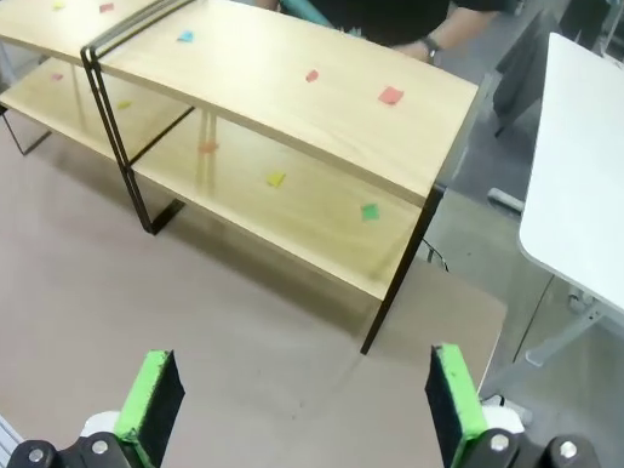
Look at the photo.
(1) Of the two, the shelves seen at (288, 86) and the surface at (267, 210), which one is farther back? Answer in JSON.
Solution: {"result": "surface at (267, 210)"}
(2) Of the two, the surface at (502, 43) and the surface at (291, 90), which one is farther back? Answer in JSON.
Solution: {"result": "surface at (502, 43)"}
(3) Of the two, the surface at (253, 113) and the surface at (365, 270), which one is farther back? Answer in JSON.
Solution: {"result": "surface at (365, 270)"}
